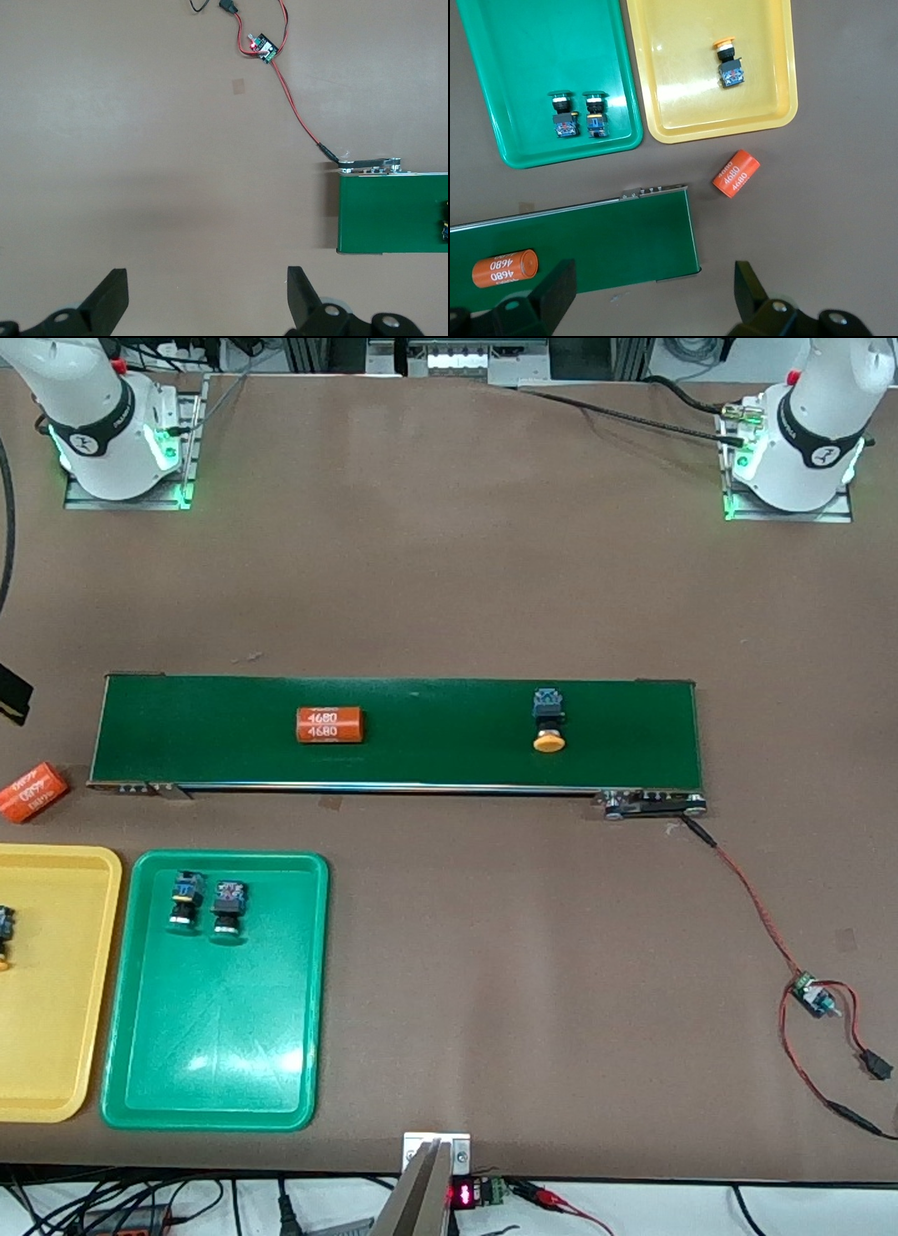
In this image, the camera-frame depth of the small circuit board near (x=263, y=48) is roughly 52.7 cm.
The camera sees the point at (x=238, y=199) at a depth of 58.6 cm.
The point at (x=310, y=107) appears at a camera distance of 54.5 cm.
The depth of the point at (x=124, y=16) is 54.5 cm.
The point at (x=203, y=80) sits 55.3 cm from the camera.
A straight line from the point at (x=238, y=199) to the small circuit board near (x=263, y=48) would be 30.9 cm long.
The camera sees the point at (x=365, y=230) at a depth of 50.5 cm.
